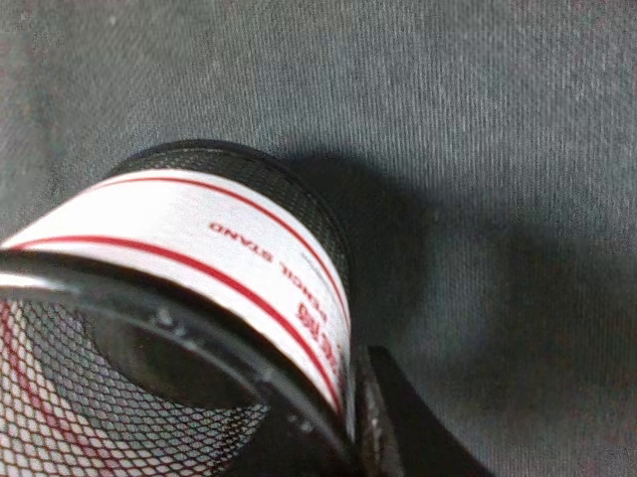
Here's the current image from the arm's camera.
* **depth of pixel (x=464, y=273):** 20.3 cm
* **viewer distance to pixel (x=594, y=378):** 20.6 cm
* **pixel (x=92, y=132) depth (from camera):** 21.4 cm
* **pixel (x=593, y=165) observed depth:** 18.5 cm
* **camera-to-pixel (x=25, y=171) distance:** 22.4 cm
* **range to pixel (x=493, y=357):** 21.1 cm
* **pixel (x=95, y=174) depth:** 21.9 cm
